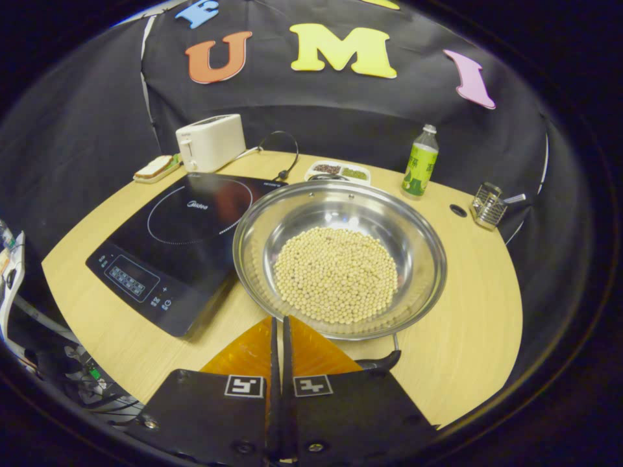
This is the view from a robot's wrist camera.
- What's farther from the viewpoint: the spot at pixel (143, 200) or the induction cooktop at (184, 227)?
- The spot at pixel (143, 200) is the farther one.
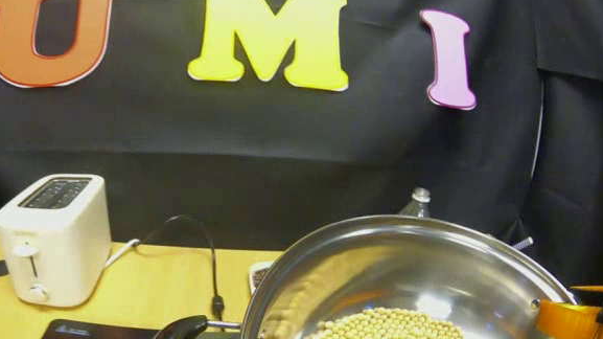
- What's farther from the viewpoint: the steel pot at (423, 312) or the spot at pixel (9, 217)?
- The spot at pixel (9, 217) is the farther one.
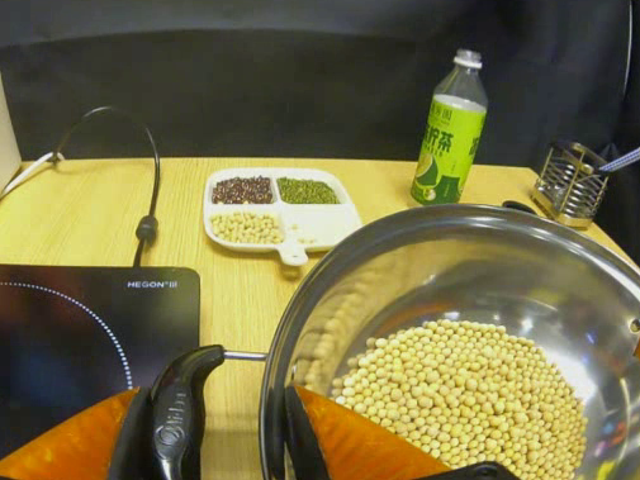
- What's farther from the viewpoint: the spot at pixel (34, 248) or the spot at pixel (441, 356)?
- The spot at pixel (34, 248) is the farther one.
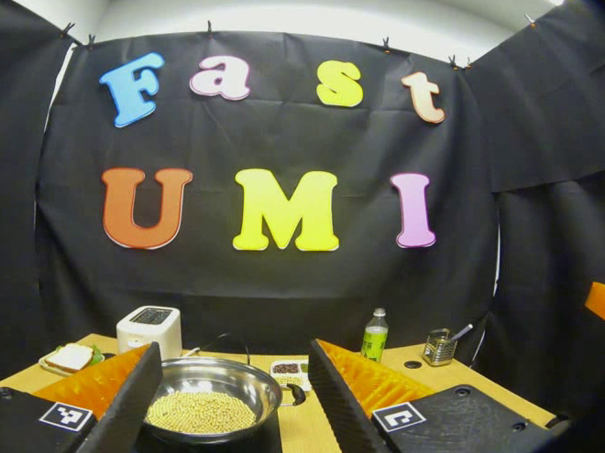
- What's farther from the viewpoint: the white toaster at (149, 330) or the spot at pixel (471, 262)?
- The spot at pixel (471, 262) is the farther one.
